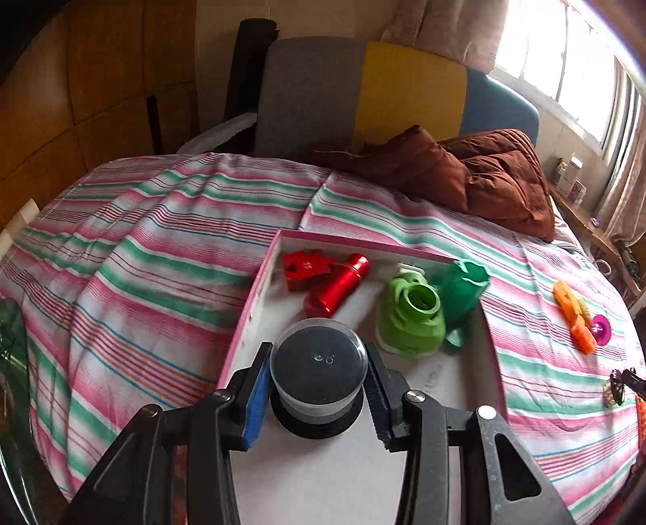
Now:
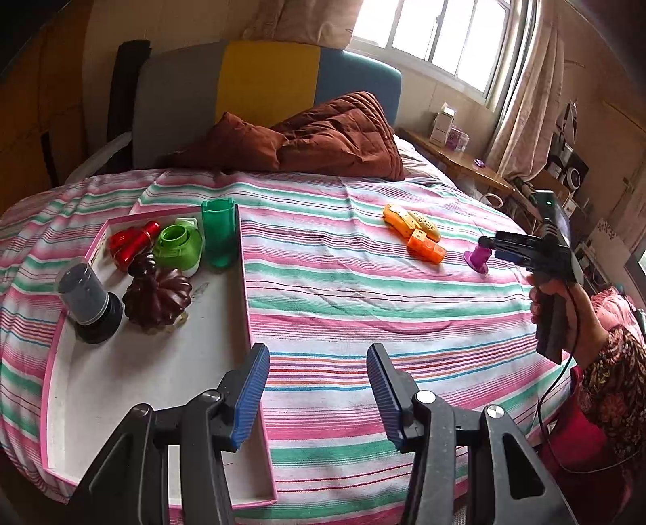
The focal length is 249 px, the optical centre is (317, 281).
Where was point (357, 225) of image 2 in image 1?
[541, 303]
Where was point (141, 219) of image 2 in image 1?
[334, 243]
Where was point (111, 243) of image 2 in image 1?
[286, 266]
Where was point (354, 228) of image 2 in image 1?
[539, 306]
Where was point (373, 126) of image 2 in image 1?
[536, 177]
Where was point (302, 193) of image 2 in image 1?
[492, 248]
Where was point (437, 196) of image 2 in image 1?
[578, 268]
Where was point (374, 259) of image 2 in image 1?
[554, 346]
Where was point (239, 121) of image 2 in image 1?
[434, 142]
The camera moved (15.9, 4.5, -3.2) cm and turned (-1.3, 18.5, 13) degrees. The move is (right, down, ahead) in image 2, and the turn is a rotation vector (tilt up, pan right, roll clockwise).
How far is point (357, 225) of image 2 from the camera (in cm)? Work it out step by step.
Same point in image 1: (541, 303)
Lens distortion: too large to triangulate
Depth by eye ≈ 35.2 cm
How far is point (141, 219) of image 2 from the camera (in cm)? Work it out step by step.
Same point in image 1: (334, 243)
Lens distortion: too large to triangulate
Depth by eye ≈ 24.6 cm
